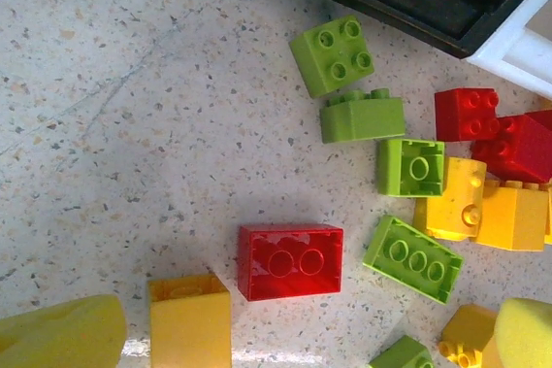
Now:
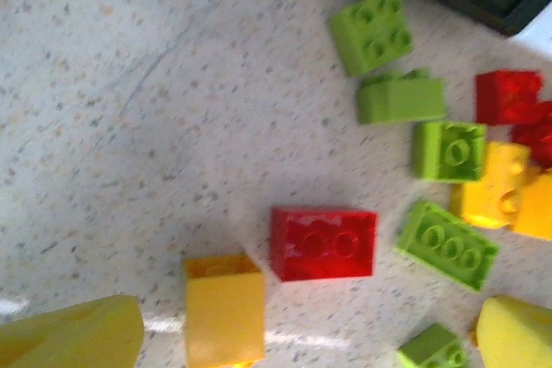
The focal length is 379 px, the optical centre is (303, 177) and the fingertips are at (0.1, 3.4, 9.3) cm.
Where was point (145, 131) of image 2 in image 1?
[108, 154]
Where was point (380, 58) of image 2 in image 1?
[343, 79]
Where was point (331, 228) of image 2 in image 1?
[298, 245]
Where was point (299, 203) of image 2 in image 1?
[267, 221]
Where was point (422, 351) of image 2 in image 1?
[392, 363]
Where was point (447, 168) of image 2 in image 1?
[411, 183]
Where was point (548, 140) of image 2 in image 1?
[505, 154]
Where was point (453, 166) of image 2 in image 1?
[416, 181]
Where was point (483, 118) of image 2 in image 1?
[443, 135]
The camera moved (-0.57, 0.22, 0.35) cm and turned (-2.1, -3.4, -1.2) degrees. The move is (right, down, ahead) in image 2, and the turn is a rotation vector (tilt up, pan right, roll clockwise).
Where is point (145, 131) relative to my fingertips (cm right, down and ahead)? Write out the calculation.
In image 1: (108, 154)
Lens distortion: small
Without the rotation = (108, 154) rotated by (2.1, 3.4, 1.2) degrees = (136, 137)
Parallax in x = 136 - 145 = -9 px, too small to triangulate
Depth by eye ~ 16.5 cm
Right of the camera = (x - centre x) * depth / focal length = (145 - 303) * 16.5 / 379 = -6.9 cm
Down from the camera = (y - centre y) * depth / focal length = (131 - 177) * 16.5 / 379 = -2.0 cm
Offset = (right, down, depth) - fingertips = (-6.9, -2.0, 16.5) - (0.1, 3.4, 9.3) = (-7.0, -5.4, 7.2) cm
Is that point where the fingertips would close? no
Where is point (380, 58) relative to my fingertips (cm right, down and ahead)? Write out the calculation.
In image 1: (343, 79)
Lens distortion: small, but the parallax is too slight for a reliable depth
Depth by eye ~ 18.0 cm
Right of the camera = (x - centre x) * depth / focal length = (380 - 303) * 18.0 / 379 = 3.7 cm
Down from the camera = (y - centre y) * depth / focal length = (58 - 177) * 18.0 / 379 = -5.7 cm
Offset = (right, down, depth) - fingertips = (3.7, -5.7, 18.0) - (0.1, 3.4, 9.3) = (3.6, -9.1, 8.7) cm
Is that point where the fingertips would close? no
